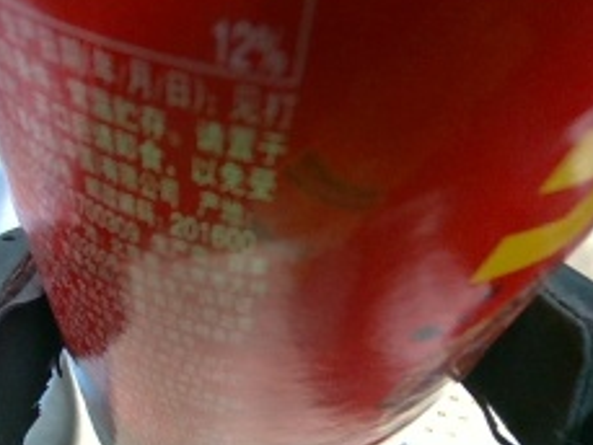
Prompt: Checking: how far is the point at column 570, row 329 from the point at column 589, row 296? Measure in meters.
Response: 0.007 meters.

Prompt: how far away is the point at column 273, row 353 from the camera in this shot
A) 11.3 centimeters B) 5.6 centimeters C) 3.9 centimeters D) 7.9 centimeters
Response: B

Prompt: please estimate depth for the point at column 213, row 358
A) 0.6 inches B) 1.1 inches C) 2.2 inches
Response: C

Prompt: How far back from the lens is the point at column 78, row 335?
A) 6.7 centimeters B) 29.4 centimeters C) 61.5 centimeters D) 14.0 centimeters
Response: A

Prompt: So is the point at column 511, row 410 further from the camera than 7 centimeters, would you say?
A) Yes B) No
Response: A

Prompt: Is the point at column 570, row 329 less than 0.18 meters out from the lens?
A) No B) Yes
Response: B

